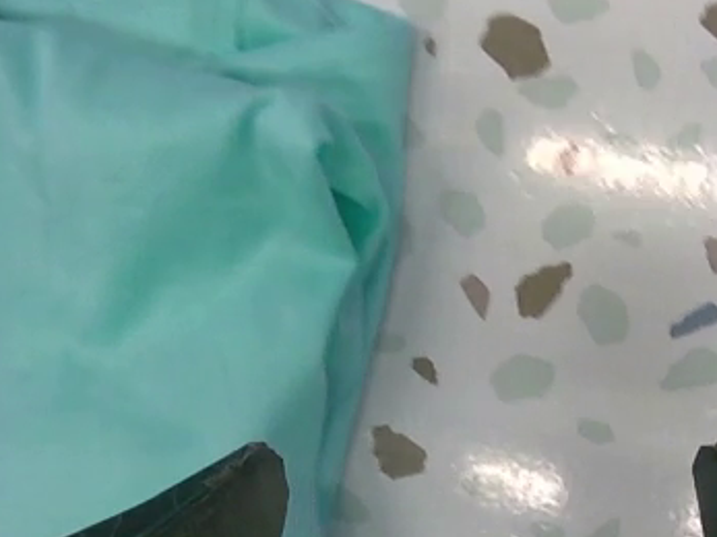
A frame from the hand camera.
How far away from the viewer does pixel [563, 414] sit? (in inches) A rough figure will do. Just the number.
9
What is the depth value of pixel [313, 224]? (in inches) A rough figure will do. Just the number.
9
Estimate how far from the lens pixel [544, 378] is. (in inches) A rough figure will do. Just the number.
9
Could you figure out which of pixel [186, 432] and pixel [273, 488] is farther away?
pixel [186, 432]
